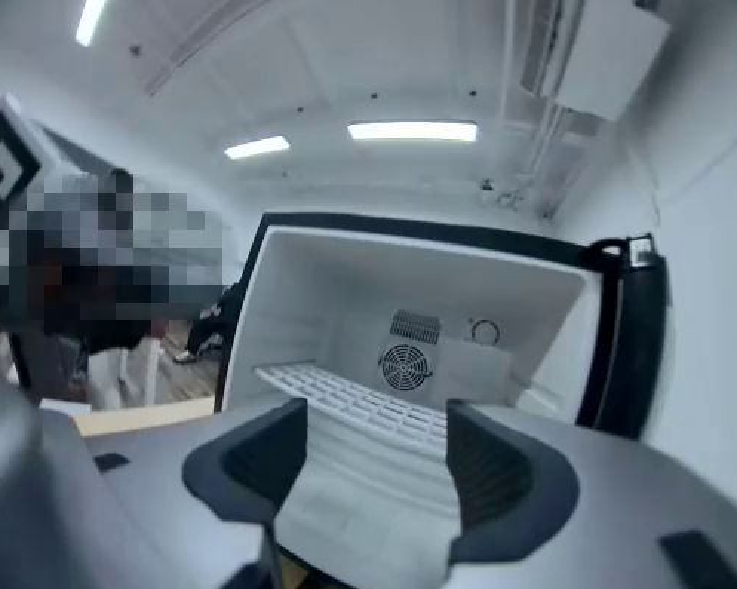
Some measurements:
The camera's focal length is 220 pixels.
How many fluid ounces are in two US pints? Two US pints equal 32 US fluid ounces.
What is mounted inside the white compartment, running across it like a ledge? A white grid-like shelf
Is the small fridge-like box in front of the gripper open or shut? Open
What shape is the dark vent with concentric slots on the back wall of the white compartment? Round
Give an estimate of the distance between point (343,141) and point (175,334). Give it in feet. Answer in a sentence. It's about 12.4 feet.
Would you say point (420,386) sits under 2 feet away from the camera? Yes.
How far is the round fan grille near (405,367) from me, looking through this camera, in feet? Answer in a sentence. It's about 1.2 feet away.
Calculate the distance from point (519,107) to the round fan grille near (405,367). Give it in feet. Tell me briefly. ~8.4 feet
